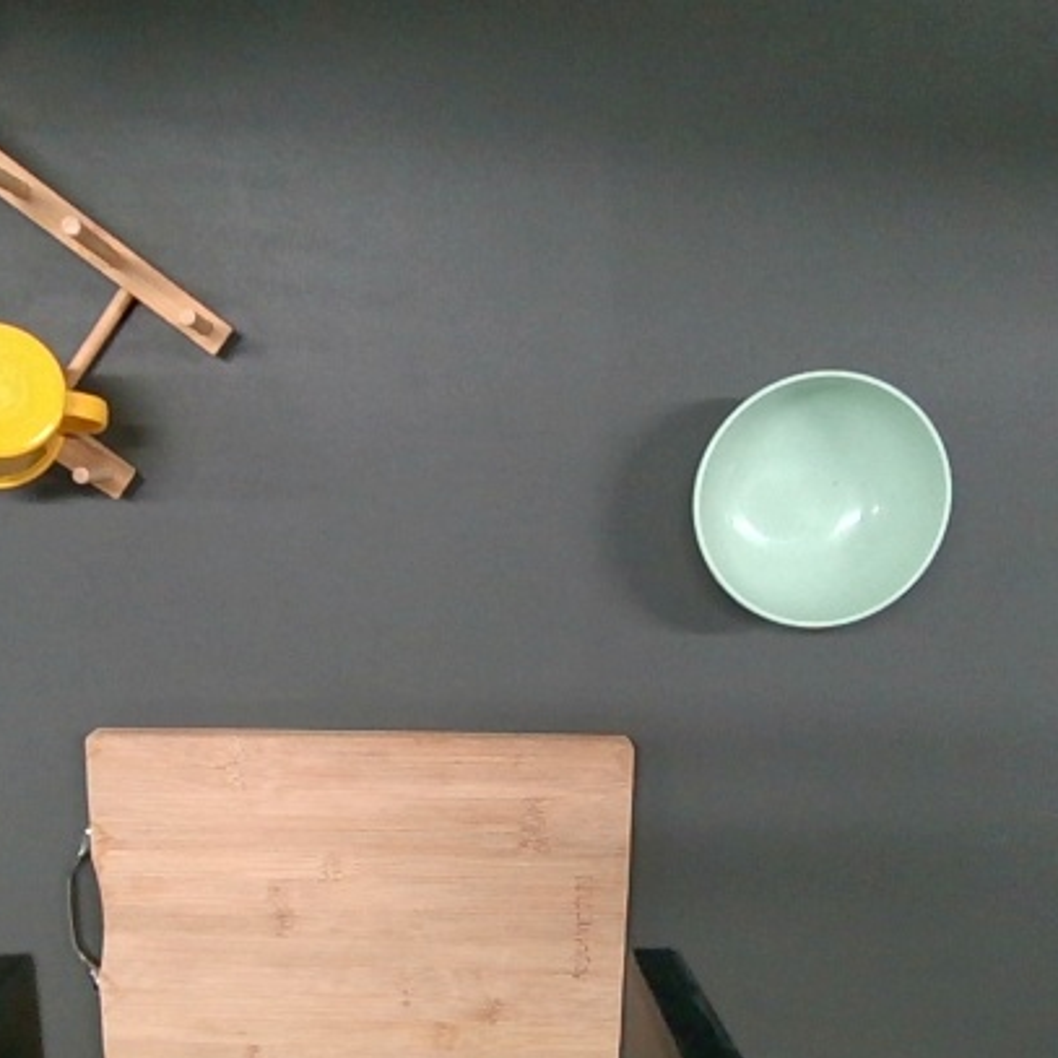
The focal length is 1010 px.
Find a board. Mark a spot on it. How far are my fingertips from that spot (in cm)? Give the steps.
Where the fingertips would meet: pixel (337, 1015), depth ≈ 16.4 cm
Board: pixel (349, 911), depth ≈ 62.5 cm
Forward = object depth - fingertip depth = 62.5 - 16.4 = 46.1 cm
Right of the fingertips ≈ -2.1 cm
Down from the fingertips ≈ 10.9 cm
Total distance = √(forward² + right² + down²) = √(46.1² + (-2.1)² + 10.9²) = 47.4 cm
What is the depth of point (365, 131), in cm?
56.0
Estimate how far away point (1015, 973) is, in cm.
62.7
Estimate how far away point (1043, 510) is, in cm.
58.0
